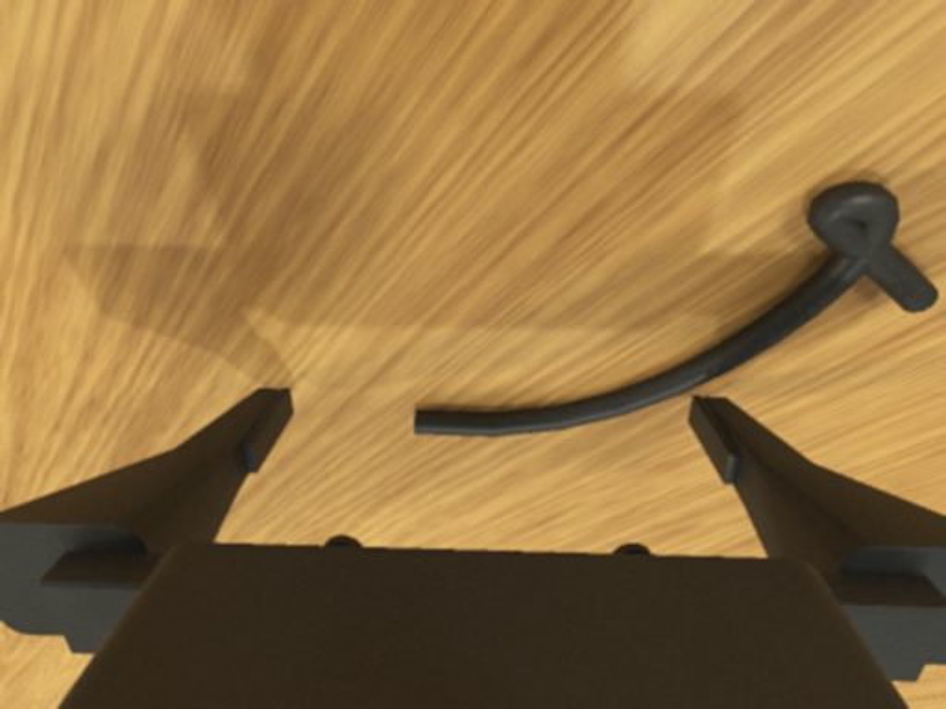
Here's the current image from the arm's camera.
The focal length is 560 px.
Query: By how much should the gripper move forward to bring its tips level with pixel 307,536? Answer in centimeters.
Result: 3.6 cm
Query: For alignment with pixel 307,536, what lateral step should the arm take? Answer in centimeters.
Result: left 6.0 cm
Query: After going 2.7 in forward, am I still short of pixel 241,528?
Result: no
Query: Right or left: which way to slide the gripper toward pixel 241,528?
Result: left
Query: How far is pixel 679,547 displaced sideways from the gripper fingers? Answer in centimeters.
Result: right 6.3 cm
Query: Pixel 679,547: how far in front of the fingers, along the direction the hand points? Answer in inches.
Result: 1.4 in
